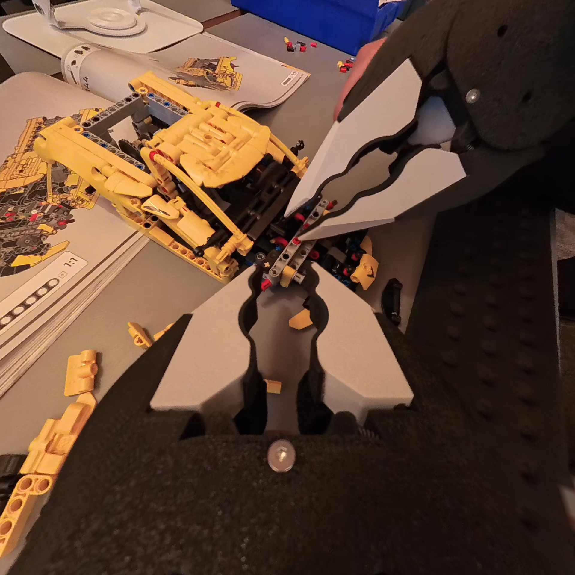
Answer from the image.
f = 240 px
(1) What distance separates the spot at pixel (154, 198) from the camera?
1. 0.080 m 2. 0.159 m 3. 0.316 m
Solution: 2
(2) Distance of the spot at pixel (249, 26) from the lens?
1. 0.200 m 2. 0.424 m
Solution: 2
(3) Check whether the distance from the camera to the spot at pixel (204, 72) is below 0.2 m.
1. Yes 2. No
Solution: 2
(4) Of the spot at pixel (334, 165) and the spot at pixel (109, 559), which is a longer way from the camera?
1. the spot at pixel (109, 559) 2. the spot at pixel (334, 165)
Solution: 2
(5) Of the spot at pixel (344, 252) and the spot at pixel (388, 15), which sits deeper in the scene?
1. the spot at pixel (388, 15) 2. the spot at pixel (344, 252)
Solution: 1
